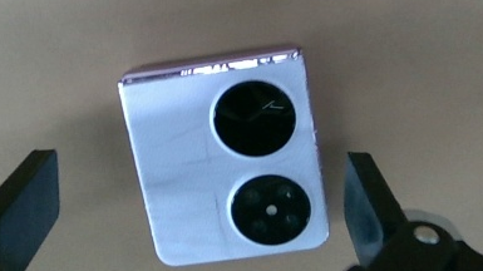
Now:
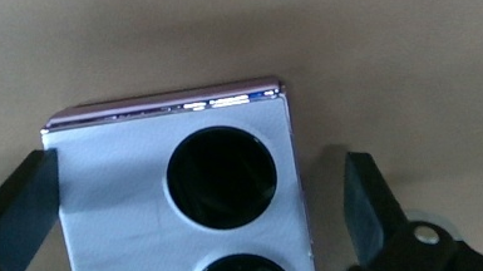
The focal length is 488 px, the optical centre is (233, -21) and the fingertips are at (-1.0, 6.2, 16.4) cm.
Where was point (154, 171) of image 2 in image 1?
[203, 114]
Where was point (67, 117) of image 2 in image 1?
[136, 74]
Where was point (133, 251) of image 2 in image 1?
[187, 173]
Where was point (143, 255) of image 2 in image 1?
[195, 176]
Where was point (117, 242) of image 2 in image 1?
[175, 167]
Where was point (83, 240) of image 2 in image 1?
[149, 165]
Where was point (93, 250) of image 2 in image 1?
[157, 172]
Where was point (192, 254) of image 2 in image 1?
[232, 175]
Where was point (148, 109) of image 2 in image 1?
[200, 68]
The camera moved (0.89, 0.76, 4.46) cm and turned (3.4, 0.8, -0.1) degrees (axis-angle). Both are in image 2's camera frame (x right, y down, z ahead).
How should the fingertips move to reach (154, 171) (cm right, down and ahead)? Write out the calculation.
Same point in image 1: (203, 114)
Lens distortion: small
With the camera's turn undone = (203, 114) rotated by (-3.4, -0.8, 0.1) degrees = (195, 146)
Parallax in x = 195 - 154 = 41 px
Pixels from centre = 195 - 233 = -38 px
Depth = (focal length · move right - pixels from centre · move ahead) / parallax = (488 · 0.89 - (-38) · 4.46) / 41 = (434.32 - (-169.48)) / 41 = 603.8 / 41 = 14.7 cm
Right of the camera = (x - centre x) · depth / focal length = (154 - 233) · 14.7 / 488 = -2.4 cm
Down from the camera = (y - centre y) · depth / focal length = (171 - (-21)) · 14.7 / 488 = 5.8 cm
Offset = (right, down, depth) - fingertips = (-2.4, 5.8, 14.7) - (-1.0, 6.2, 16.4) = (-1.4, -0.4, -1.7) cm
Would the fingertips close on that exact spot? yes
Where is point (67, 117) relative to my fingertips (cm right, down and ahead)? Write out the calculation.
Same point in image 1: (136, 74)
Lens distortion: small
With the camera's turn undone = (136, 74) rotated by (-3.4, -0.8, 0.1) degrees = (127, 105)
Parallax in x = 127 - 67 = 60 px
Pixels from centre = 127 - 233 = -106 px
Depth = (focal length · move right - pixels from centre · move ahead) / parallax = (488 · 0.89 - (-106) · 4.46) / 60 = (434.32 - (-472.76)) / 60 = 907.08 / 60 = 15.1 cm
Right of the camera = (x - centre x) · depth / focal length = (67 - 233) · 15.1 / 488 = -5.1 cm
Down from the camera = (y - centre y) · depth / focal length = (117 - (-21)) · 15.1 / 488 = 4.3 cm
Offset = (right, down, depth) - fingertips = (-5.1, 4.3, 15.1) - (-1.0, 6.2, 16.4) = (-4.1, -1.9, -1.3) cm
Would the fingertips close on that exact spot? no
